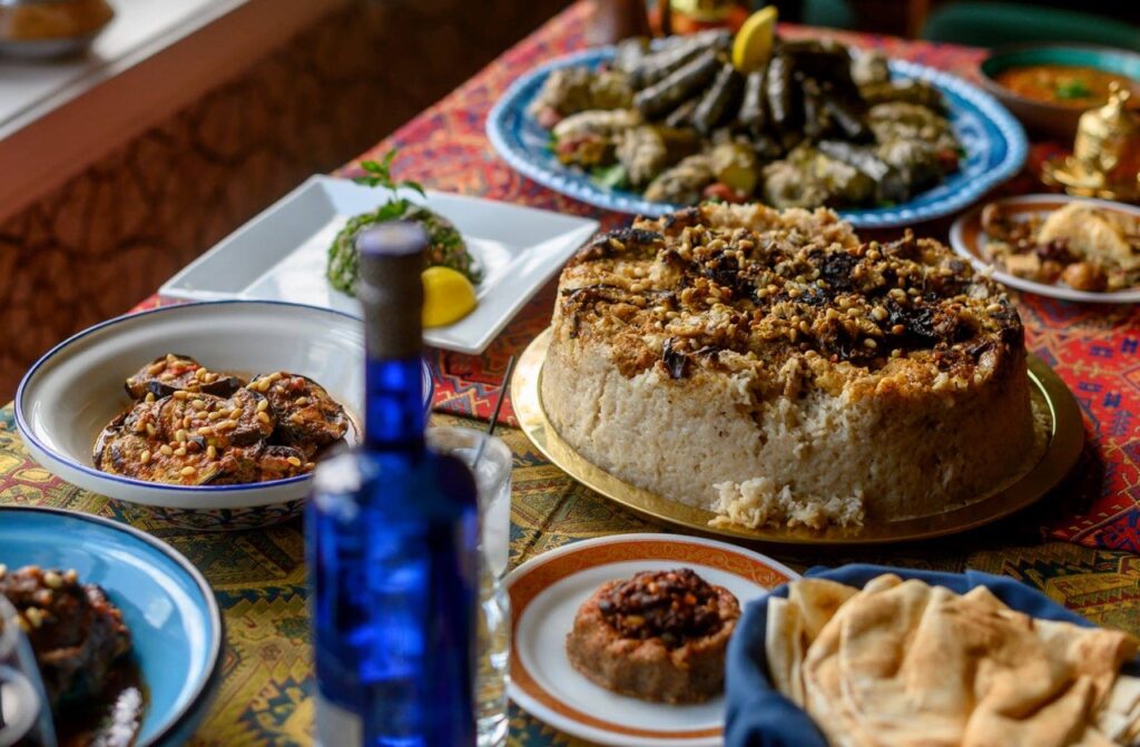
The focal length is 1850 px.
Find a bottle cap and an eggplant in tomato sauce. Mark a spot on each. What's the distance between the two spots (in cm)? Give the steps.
Bottle cap: pixel (392, 287), depth: about 79.1 cm
Eggplant in tomato sauce: pixel (219, 428), depth: about 107.0 cm
Difference in the image plane: about 14.4 cm
Depth difference = 107.0 - 79.1 = 27.9 cm
Straight-line distance = sqrt(difference in the image plane^2 + depth difference^2) = sqrt(14.4^2 + 27.9^2) = 31.4 cm
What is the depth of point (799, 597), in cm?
92.9
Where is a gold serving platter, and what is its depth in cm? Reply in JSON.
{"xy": [871, 533], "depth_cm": 105.4}
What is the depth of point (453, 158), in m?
1.648
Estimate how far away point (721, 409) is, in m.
1.061
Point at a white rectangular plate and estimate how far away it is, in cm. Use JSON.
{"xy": [333, 200], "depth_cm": 149.9}
